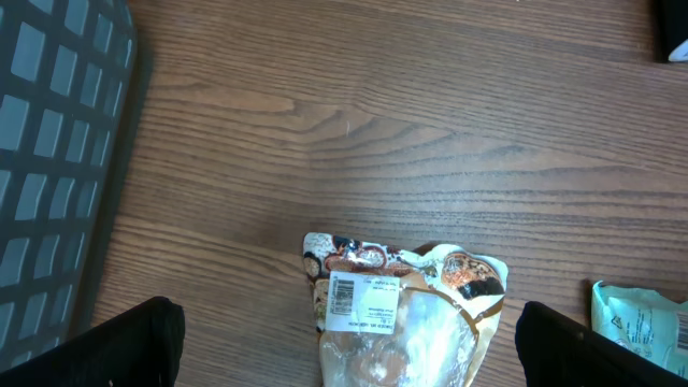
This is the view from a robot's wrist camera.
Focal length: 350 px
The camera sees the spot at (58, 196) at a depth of 8.0 inches.
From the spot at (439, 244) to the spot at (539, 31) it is 7.5 inches.
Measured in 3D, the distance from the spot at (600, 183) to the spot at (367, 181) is 7.1 inches.
